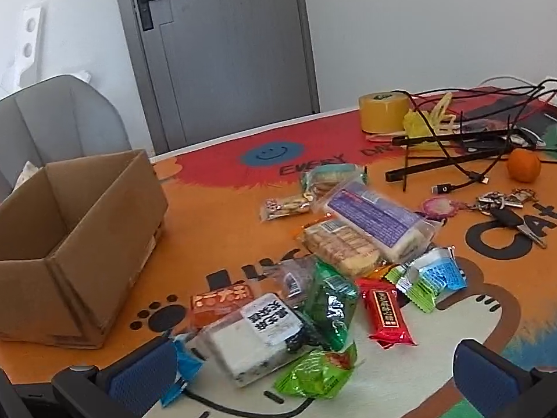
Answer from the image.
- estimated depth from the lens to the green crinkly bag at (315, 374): 25.9 cm
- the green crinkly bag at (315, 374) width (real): 3.1 cm
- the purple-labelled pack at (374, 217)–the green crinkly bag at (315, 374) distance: 17.8 cm
